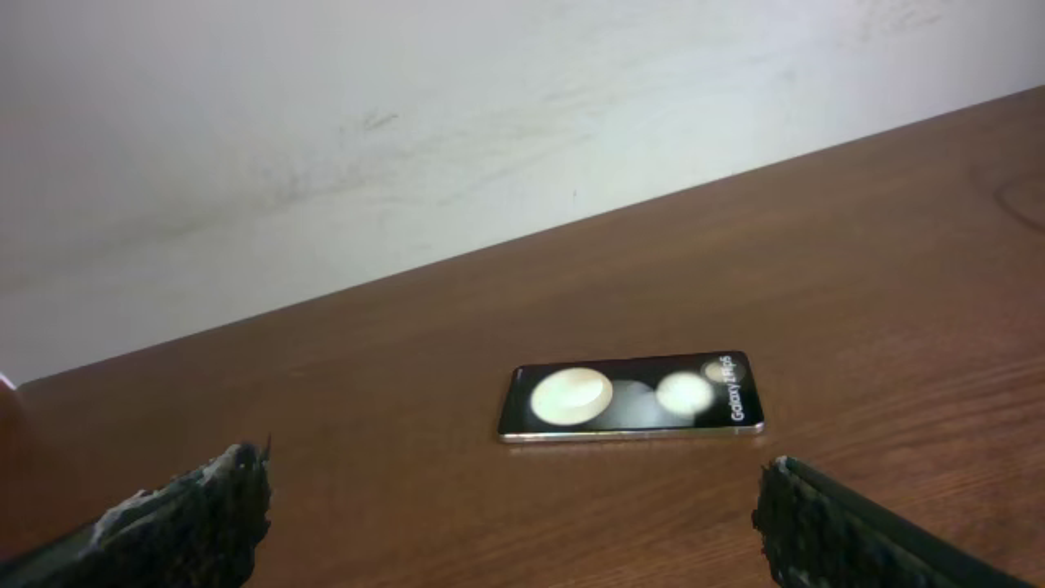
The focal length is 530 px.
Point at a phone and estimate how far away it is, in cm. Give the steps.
Location: (673, 394)
Edge pixels: (505, 402), (756, 391)
Apparent span = sqrt((756 - 505)^2 + (402 - 391)^2) = 251 px
Real span: about 16.4 cm
Depth = focal length * real span / apparent span = 530 * 16.4 / 251 = 34.6 cm
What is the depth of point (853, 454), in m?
0.278
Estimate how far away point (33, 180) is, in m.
0.531
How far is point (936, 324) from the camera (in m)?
0.345
